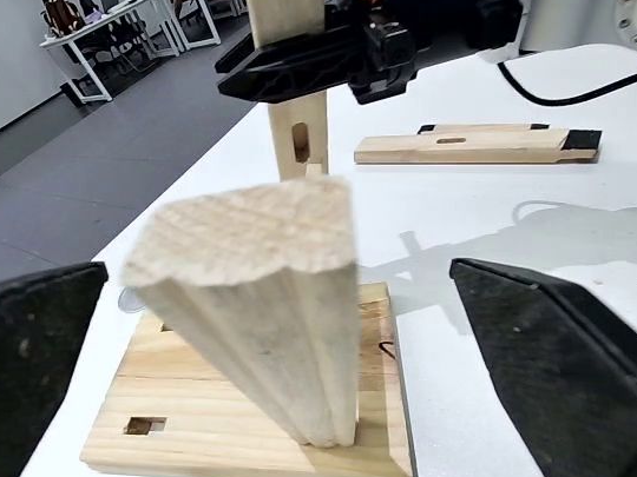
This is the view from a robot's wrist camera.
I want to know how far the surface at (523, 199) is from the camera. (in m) 0.373 m.
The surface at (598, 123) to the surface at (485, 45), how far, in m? 0.332 m.
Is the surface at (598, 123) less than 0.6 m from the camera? Yes.
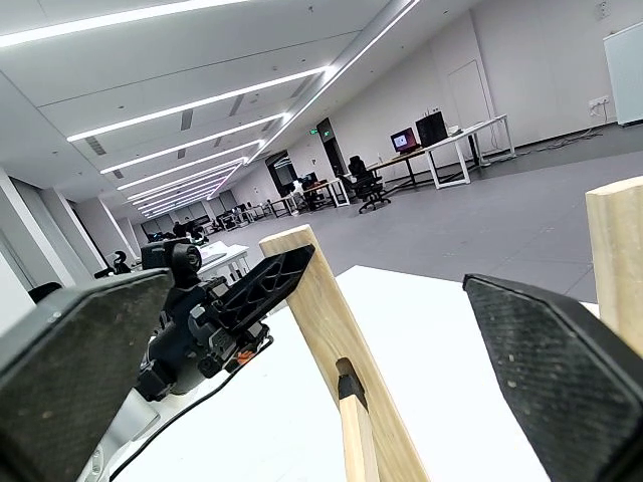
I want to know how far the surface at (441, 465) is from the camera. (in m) 0.292 m.
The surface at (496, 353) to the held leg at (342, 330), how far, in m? 0.130 m.
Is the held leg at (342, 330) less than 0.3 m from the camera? Yes.
